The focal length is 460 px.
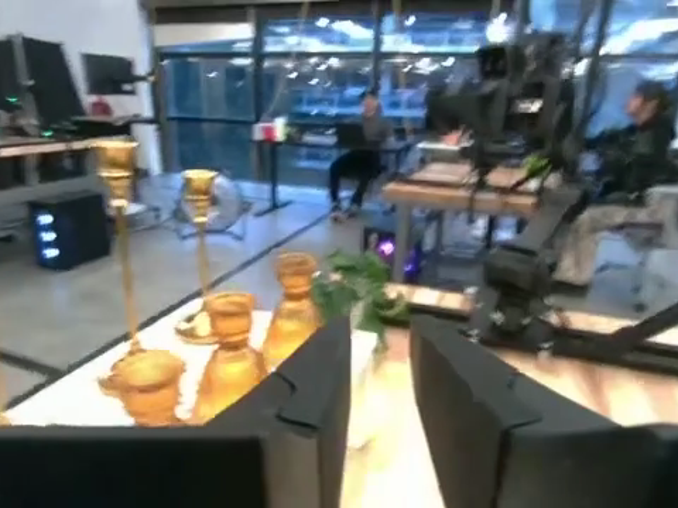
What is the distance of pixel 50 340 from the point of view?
235.0 centimetres

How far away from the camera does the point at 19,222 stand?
328.7cm

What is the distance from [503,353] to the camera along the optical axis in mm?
740

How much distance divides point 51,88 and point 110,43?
1.699 meters

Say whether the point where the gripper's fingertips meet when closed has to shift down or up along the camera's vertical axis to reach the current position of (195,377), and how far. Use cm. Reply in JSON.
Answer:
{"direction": "down", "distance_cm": 9.2}

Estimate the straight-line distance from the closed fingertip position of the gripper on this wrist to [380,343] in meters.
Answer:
0.608

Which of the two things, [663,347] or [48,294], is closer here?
[663,347]

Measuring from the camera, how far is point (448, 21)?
171.59 inches

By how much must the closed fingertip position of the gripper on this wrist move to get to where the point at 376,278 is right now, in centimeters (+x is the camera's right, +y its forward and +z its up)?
(5.3, 66.8, -2.2)

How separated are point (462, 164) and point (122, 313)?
83.51 inches

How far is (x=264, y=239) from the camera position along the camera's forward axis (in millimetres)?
3993

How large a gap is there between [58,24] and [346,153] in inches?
134.21

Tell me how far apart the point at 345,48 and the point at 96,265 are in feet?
10.154

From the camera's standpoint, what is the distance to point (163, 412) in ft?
1.200

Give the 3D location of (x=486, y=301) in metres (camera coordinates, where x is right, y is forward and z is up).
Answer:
(0.242, 0.747, -0.078)

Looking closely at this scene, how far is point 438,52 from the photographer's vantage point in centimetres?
443.5

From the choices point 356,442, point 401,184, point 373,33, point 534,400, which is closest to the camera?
point 534,400

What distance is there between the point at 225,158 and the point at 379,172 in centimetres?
185.1

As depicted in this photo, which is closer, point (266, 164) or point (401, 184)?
point (401, 184)

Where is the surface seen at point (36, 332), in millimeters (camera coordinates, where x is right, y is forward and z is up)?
(-1614, 2424, -418)

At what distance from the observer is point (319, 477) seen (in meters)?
0.062

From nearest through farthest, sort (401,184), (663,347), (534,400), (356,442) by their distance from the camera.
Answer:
(534,400) < (356,442) < (663,347) < (401,184)

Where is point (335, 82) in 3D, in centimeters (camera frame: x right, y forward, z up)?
(-3.4, 470.0, 175.5)

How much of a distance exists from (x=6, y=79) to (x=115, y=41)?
187.7 centimetres

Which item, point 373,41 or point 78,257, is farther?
point 373,41

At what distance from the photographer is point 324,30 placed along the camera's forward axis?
15.135ft

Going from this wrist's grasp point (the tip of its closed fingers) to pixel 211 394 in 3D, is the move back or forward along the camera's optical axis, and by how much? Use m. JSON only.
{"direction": "forward", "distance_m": 0.234}
